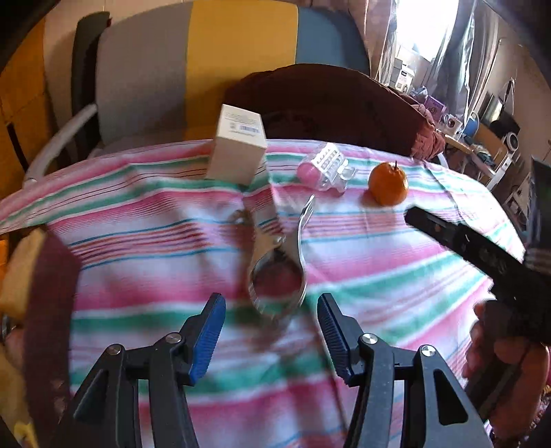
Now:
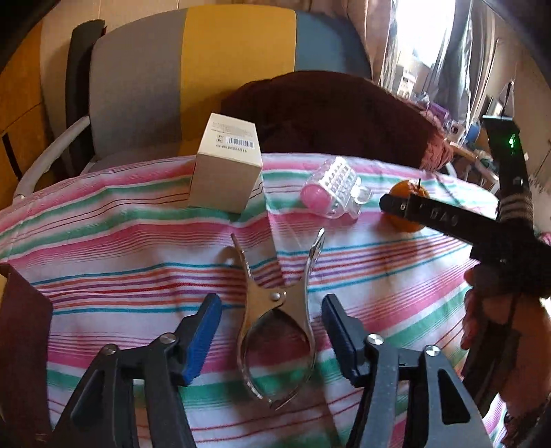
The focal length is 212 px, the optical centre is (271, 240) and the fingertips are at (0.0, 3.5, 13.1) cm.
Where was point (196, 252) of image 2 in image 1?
[214, 212]
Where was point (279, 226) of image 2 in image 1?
[279, 195]
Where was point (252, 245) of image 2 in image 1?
[258, 208]
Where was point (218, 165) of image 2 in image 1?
[231, 146]
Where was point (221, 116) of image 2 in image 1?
[231, 107]
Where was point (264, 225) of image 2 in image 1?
[267, 194]
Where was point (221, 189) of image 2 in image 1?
[233, 165]
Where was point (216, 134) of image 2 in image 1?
[229, 122]
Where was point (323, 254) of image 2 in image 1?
[313, 216]
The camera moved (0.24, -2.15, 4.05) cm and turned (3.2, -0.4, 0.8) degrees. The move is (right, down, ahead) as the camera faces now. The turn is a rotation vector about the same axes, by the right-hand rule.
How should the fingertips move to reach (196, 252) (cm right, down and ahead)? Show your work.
Same point in image 1: (214, 212)
Lens distortion: small
With the camera's turn undone = (214, 212) rotated by (-3.2, 0.4, -0.8) degrees = (216, 225)
Disparity in y = 225 - 252 = -27 px
Pixels from centre = 225 - 240 = -15 px
Depth = (focal length * move down - pixels from centre * move ahead) / disparity = (212 * (-2.15) - (-15) * 4.05) / (-27) = (-455.8 - (-60.75)) / (-27) = -395.05 / (-27) = 14.6 cm
Right of the camera: about -5.4 cm
Down from the camera: about 0.8 cm
Offset = (right, down, depth) - fingertips = (-5.4, 0.8, 14.6) - (0.0, 3.5, 13.1) = (-5.4, -2.7, 1.5) cm
Would the fingertips close on that exact spot? no
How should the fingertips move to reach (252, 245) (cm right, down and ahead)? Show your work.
Same point in image 1: (258, 208)
Lens distortion: small
With the camera's turn undone = (258, 208) rotated by (-3.2, 0.4, -0.8) degrees = (259, 220)
Disparity in y = 220 - 245 = -25 px
Pixels from centre = 220 - 240 = -20 px
Depth = (focal length * move down - pixels from centre * move ahead) / disparity = (212 * (-2.15) - (-20) * 4.05) / (-25) = (-455.8 - (-81)) / (-25) = -374.8 / (-25) = 15.0 cm
Right of the camera = (x - centre x) * depth / focal length = (252 - 271) * 15.0 / 212 = -1.3 cm
Down from the camera = (y - centre y) * depth / focal length = (245 - 240) * 15.0 / 212 = 0.4 cm
Offset = (right, down, depth) - fingertips = (-1.3, 0.4, 15.0) - (0.0, 3.5, 13.1) = (-1.3, -3.1, 1.9) cm
Would the fingertips close on that exact spot? no
